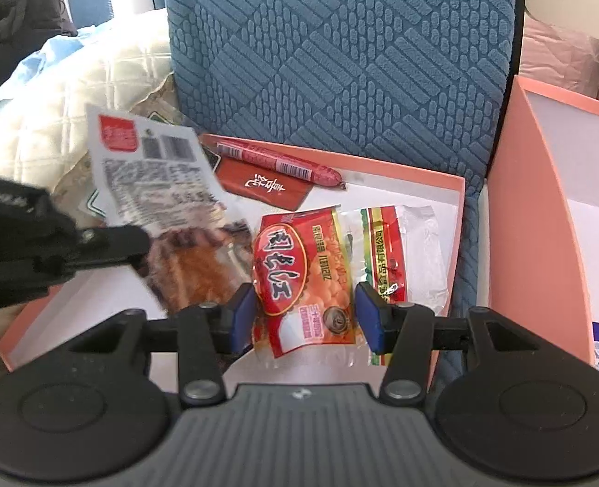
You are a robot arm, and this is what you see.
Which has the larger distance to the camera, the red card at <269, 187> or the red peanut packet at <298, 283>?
the red card
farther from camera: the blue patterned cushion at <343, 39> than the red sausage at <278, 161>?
no
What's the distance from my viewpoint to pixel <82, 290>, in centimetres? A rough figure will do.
28 cm
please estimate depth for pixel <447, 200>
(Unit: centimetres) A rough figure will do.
31 cm
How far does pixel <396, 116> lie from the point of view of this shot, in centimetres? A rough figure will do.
30 cm
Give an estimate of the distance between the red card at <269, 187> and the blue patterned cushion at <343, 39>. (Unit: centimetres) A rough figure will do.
16 cm
